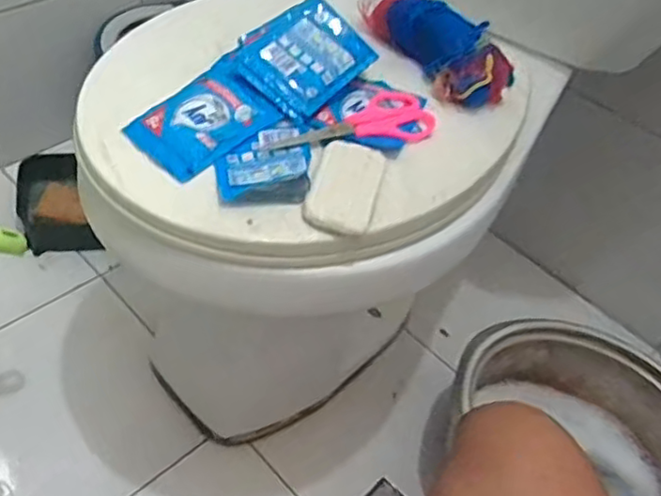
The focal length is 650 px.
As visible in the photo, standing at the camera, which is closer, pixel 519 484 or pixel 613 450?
pixel 519 484

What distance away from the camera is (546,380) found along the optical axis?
0.924 meters

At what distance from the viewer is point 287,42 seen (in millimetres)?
555

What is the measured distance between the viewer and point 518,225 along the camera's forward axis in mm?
1168

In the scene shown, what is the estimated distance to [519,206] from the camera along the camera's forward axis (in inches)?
45.25

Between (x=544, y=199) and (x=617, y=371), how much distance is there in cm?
33.1

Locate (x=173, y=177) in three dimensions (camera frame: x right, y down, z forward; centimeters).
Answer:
(-12.0, -5.4, 48.4)

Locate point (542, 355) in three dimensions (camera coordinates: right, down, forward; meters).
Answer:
(0.257, 0.134, 0.891)

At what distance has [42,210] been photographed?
0.960 metres

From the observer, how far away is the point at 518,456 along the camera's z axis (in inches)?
22.48

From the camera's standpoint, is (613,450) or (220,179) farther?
(613,450)

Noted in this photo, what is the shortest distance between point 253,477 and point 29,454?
28.1 cm

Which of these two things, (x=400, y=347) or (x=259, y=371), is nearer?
(x=259, y=371)

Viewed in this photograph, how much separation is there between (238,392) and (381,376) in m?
0.226

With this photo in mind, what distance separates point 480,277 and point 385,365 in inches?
13.95

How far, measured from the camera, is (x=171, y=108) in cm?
52.1

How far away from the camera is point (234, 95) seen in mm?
535

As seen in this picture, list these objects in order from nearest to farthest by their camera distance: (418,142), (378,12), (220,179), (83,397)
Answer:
1. (220,179)
2. (418,142)
3. (378,12)
4. (83,397)

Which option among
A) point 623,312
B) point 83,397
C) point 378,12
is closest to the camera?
point 378,12

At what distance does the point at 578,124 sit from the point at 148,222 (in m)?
0.818

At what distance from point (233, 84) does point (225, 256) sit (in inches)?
6.20

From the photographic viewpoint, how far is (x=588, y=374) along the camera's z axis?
0.896 meters

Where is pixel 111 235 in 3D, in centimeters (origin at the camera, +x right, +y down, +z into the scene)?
(-18.1, -1.0, 51.7)
